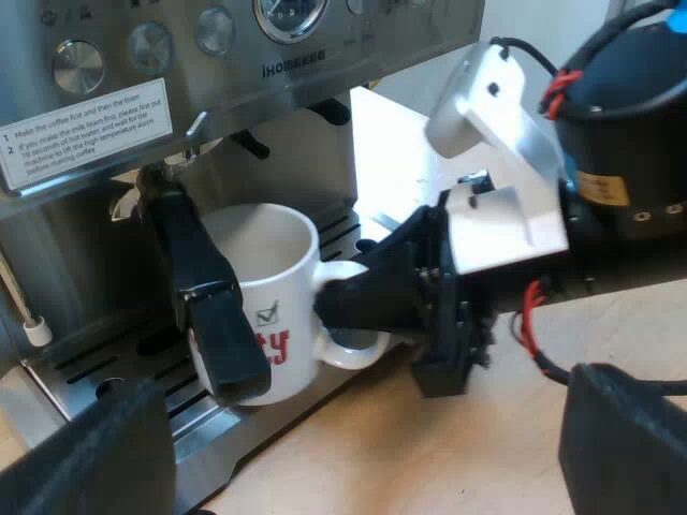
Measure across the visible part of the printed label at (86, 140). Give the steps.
Real span ≈ 2.4 cm
Edges: (76, 104), (93, 161)
Span in the image = √((93 − 76)² + (161 − 104)²) = 59 px
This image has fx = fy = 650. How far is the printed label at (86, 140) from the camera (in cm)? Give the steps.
Depth = focal length × real span ÷ span in the image = 650 × 2.4 ÷ 59 = 26.4 cm
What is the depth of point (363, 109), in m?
0.84
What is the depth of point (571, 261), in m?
0.29
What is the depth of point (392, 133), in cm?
79.3
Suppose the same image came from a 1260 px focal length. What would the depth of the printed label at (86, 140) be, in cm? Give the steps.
Depth = focal length × real span ÷ span in the image = 1260 × 2.4 ÷ 59 = 51.3 cm
